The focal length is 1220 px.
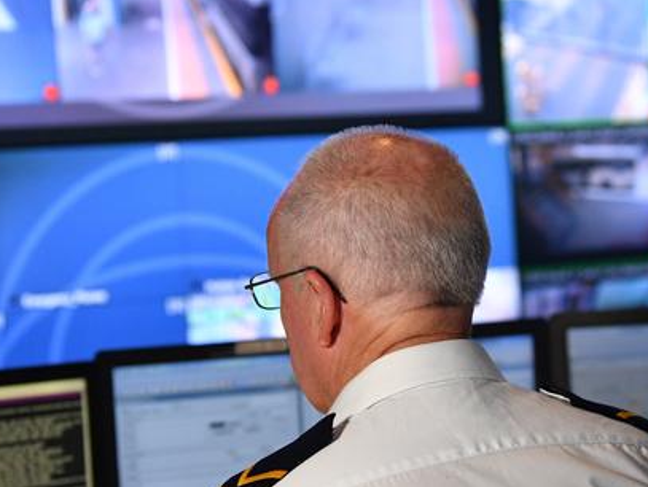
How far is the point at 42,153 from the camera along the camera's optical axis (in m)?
2.70

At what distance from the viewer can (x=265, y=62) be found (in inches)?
111

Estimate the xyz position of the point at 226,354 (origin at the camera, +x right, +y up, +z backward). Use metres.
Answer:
(-0.12, -0.14, -1.56)

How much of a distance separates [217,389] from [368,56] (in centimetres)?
149

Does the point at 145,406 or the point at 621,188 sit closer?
the point at 145,406

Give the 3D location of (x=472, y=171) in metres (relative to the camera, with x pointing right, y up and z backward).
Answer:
(0.36, 0.17, -2.96)

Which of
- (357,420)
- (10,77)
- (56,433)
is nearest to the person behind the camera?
(357,420)

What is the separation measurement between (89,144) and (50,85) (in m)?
0.15

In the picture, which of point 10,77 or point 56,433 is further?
point 10,77

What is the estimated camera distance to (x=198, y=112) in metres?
2.78

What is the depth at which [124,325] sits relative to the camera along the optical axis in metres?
2.73

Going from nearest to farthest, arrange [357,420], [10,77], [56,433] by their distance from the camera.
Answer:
1. [357,420]
2. [56,433]
3. [10,77]

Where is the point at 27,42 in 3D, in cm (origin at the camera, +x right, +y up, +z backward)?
(-65, 44, -267)

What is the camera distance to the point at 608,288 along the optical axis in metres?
3.07

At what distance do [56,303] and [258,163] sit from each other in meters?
0.56

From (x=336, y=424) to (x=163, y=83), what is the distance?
5.90 feet

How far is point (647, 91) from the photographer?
3097mm

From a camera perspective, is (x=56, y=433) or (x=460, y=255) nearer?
(x=460, y=255)

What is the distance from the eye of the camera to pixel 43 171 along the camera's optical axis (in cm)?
270

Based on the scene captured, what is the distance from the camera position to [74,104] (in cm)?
270

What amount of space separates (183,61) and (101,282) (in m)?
0.54

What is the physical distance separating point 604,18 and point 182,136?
1.11 m

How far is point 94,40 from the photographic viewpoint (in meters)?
2.71
